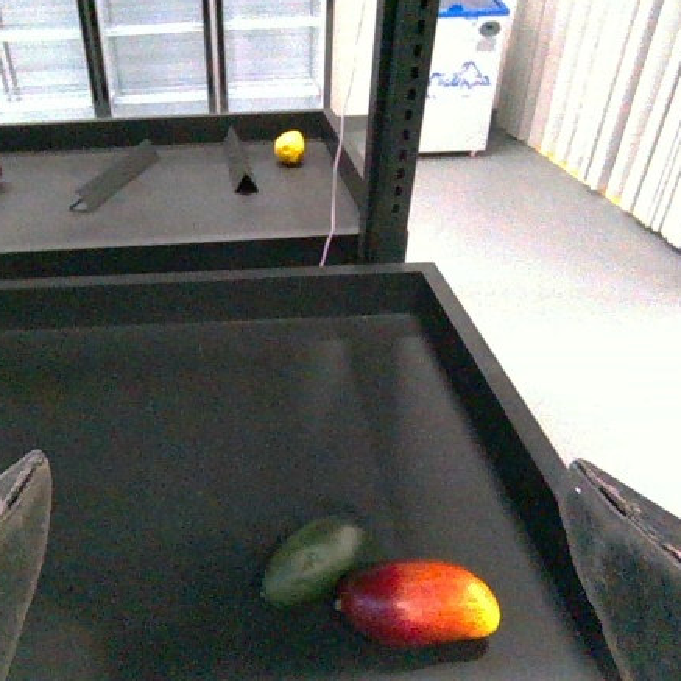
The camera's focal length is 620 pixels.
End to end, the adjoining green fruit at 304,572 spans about 9cm.
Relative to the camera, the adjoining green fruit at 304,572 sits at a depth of 49cm.
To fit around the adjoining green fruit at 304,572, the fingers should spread 5cm.
